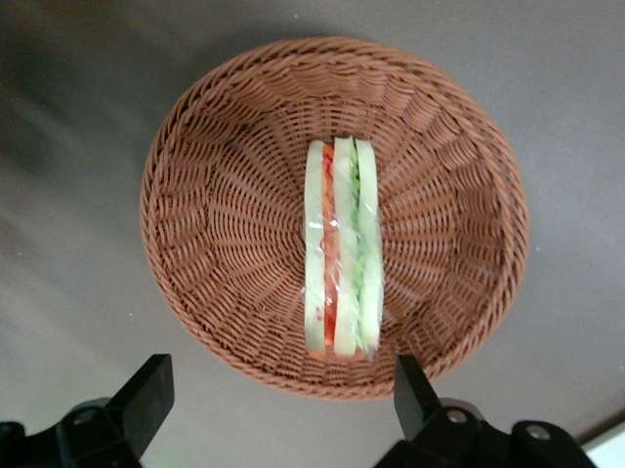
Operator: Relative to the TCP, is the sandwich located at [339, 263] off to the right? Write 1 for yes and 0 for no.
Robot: 1
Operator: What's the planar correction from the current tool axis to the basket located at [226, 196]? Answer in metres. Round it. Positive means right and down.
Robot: [-0.06, -0.06]
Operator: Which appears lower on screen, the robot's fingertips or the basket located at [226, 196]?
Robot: the robot's fingertips
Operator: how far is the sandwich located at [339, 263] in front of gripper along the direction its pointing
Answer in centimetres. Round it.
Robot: 8
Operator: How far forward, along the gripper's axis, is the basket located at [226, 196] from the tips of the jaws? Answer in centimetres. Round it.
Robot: 18
